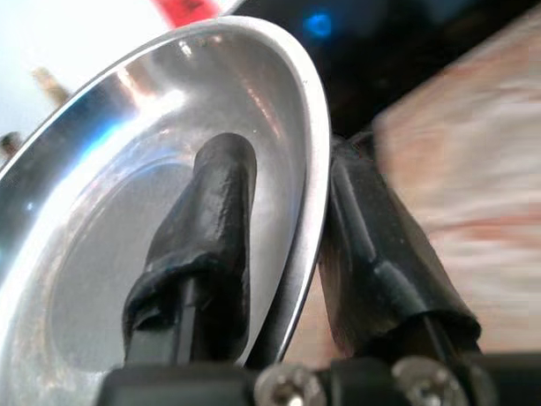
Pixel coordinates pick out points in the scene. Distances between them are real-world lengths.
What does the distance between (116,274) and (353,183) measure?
0.404ft

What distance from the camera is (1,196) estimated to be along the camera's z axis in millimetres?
185

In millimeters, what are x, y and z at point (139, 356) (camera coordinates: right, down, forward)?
(-25, 29, 67)

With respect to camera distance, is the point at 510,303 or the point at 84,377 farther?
the point at 510,303

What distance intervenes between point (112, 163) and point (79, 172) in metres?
0.020

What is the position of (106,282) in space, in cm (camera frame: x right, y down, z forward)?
(-7.1, 3.5, 15.5)

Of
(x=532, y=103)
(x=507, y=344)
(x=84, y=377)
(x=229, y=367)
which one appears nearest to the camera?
(x=229, y=367)

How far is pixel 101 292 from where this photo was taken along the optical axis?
0.153m

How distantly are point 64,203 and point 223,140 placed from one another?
14.1 cm

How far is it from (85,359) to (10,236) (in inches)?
3.52

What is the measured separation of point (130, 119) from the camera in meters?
0.188

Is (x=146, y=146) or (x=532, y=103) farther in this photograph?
(x=532, y=103)

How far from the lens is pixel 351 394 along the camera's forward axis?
0.055 m

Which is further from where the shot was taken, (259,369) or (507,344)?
(507,344)

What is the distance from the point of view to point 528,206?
25.8 cm

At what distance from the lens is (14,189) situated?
18.8 centimetres

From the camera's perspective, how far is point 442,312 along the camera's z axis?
0.220 ft

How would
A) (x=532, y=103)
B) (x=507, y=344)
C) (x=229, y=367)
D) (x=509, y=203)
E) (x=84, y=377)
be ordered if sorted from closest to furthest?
(x=229, y=367) → (x=84, y=377) → (x=507, y=344) → (x=509, y=203) → (x=532, y=103)

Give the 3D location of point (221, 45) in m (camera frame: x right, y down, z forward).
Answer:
(-0.020, -0.062, 0.141)

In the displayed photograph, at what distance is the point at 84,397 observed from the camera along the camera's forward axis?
0.128 m

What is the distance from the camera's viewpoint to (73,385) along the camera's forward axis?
0.133 meters

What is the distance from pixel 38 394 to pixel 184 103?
0.440 feet

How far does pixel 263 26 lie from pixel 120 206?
0.112 meters
